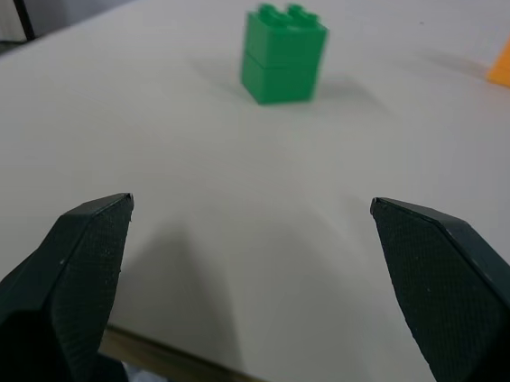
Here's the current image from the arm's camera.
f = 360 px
required jaw opening for the green cube near (283, 55) ... 44 millimeters
the green cube near (283, 55) distance to camera ... 182 millimeters
